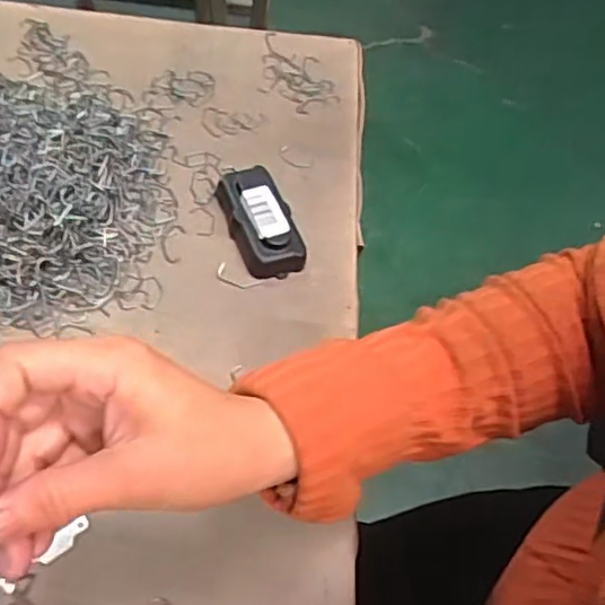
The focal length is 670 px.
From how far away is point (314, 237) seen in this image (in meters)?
0.591

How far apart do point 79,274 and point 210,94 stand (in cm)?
25.4

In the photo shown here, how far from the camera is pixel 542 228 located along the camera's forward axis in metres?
1.870

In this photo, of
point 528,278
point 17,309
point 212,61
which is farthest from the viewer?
point 212,61

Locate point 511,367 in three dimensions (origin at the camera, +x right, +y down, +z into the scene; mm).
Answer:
(98, 30, 327)

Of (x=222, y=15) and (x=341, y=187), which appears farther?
(x=222, y=15)

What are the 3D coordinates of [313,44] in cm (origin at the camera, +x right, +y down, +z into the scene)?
(1.0, -28.6, 73.6)

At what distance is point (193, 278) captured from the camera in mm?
543

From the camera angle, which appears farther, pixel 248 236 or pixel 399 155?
pixel 399 155

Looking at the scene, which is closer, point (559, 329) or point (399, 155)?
point (559, 329)

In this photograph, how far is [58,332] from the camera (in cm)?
49.6

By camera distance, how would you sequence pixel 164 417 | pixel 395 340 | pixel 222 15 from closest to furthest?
1. pixel 164 417
2. pixel 395 340
3. pixel 222 15

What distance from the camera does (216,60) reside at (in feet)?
2.290

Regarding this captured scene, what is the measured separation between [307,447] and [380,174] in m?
1.579

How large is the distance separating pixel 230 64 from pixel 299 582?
513mm

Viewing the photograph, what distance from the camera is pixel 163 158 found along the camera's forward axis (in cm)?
61.0

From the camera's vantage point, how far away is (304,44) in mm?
733

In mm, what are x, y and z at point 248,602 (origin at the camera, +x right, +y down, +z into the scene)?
(-35, 187, 422)

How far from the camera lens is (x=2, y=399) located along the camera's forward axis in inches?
8.63

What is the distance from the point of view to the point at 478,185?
188.4 centimetres

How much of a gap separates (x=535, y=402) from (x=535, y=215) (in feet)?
5.496

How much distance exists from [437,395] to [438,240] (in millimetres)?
1432

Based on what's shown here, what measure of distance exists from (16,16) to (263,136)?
12.40 inches
